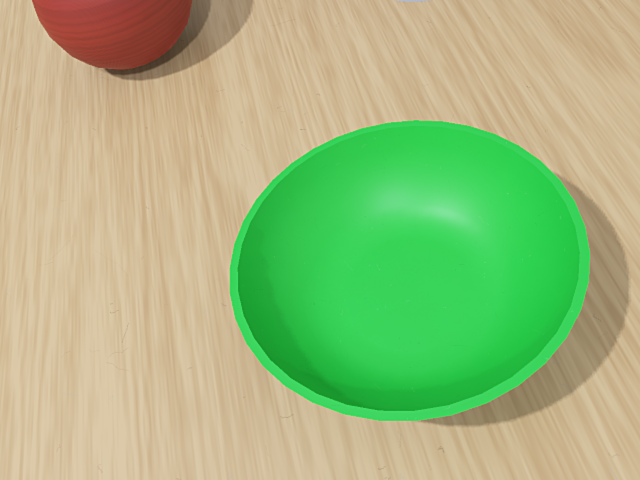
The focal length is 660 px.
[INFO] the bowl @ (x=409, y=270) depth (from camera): 24.8 cm.
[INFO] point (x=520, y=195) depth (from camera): 23.6 cm.
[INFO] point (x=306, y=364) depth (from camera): 22.0 cm.
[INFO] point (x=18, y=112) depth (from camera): 36.4 cm.
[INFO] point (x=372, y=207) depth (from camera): 26.2 cm.
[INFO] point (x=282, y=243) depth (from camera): 24.9 cm.
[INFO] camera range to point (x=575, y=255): 20.7 cm.
